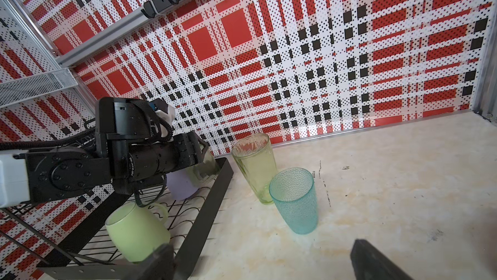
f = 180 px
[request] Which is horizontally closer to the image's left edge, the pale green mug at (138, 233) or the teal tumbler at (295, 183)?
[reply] The pale green mug.
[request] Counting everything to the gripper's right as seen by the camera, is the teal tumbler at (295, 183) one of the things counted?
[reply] Yes.
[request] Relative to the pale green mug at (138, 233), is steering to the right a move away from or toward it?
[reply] Away from.
